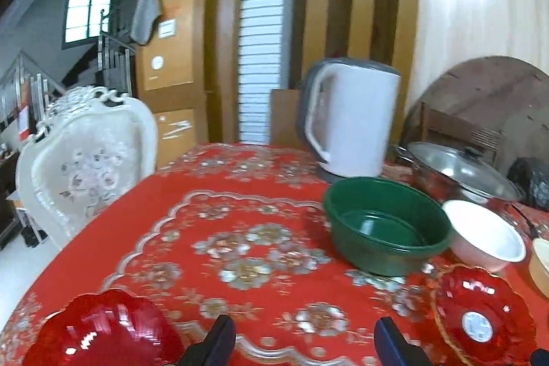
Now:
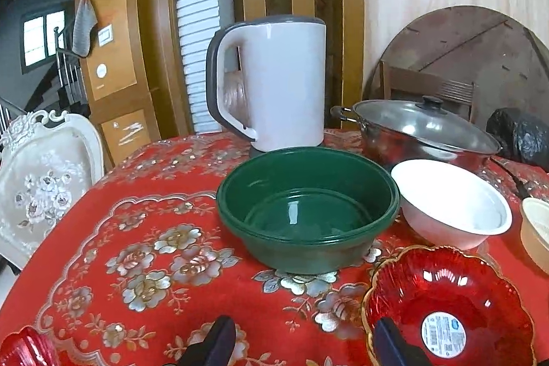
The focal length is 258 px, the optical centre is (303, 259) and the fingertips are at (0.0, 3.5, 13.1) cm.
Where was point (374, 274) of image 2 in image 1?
[432, 280]
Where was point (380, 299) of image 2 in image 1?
[439, 297]
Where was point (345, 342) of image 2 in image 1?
[416, 324]
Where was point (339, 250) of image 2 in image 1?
[411, 259]
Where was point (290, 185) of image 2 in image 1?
[367, 206]
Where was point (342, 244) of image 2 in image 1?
[416, 255]
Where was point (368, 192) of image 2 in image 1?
[425, 222]
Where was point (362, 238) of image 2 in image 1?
[428, 253]
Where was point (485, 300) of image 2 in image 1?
[504, 307]
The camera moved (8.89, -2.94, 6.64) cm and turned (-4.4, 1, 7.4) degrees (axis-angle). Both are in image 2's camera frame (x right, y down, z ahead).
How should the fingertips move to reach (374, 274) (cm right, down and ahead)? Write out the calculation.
Match in image 1: (432, 280)
Lens distortion: too large to triangulate
Estimated depth ≈ 19.9 cm
Right of the camera = (x - centre x) · depth / focal length = (374 - 303) · 19.9 / 258 = 5.5 cm
Down from the camera = (y - centre y) · depth / focal length = (274 - 259) · 19.9 / 258 = 1.2 cm
Offset = (right, down, depth) - fingertips = (5.5, 1.2, 19.9) - (0.0, 3.5, 13.1) = (5.5, -2.3, 6.8) cm
Would the fingertips close on that exact spot? no
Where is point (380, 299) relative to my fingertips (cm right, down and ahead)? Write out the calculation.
Match in image 1: (439, 297)
Lens distortion: too large to triangulate
Estimated depth ≈ 19.5 cm
Right of the camera ≈ 6.1 cm
Down from the camera ≈ 3.1 cm
Offset = (right, down, depth) - fingertips = (6.1, 3.1, 19.5) - (0.0, 3.5, 13.1) = (6.1, -0.4, 6.4) cm
Would the fingertips close on that exact spot? no
